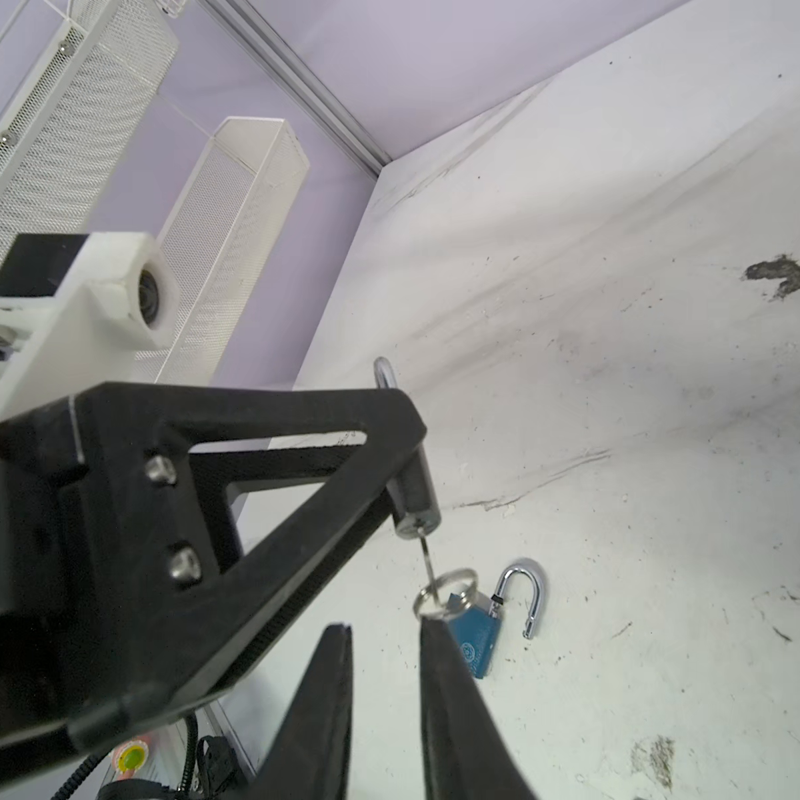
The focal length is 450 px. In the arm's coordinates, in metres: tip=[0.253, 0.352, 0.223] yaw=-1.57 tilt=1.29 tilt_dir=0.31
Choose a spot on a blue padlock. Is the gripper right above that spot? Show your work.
Blue padlock: at (475, 629)
Going straight down, the gripper lands at: (702, 715)
Offset right in the image ≈ -0.106 m
Offset up in the image ≈ 0.049 m
Image right, in the arm's axes = (cos(yaw), sin(yaw)) = (cos(-1.57), sin(-1.57)) = (0.001, -1.000)
Image up, in the arm's axes = (-sin(yaw), cos(yaw)) = (1.000, 0.001)
Move = offset right · image right + offset up · image up = -0.106 · (0.001, -1.000) + 0.049 · (1.000, 0.001) = (0.049, 0.106) m
Target = tip + move = (0.253, 0.352) + (0.049, 0.106) = (0.302, 0.458) m
Distance to move = √(0.049² + 0.106²) = 0.117 m
Lined up (within 0.02 m)? 0.117 ≥ 0.02, so no
